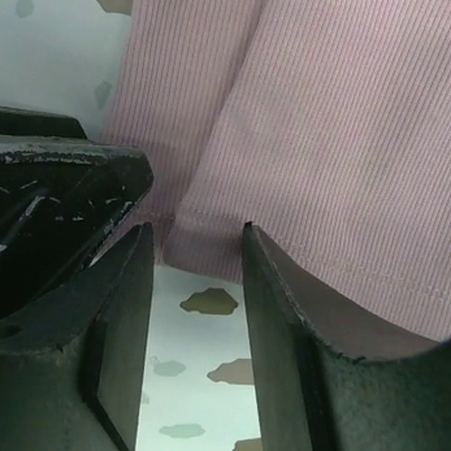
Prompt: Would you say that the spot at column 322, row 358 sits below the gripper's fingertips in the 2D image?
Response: Yes

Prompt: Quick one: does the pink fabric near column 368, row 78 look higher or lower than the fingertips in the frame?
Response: Higher

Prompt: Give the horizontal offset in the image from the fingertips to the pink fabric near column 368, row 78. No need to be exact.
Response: Right by 5 cm

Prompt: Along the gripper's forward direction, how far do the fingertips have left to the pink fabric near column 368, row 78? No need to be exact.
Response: Around 3 cm

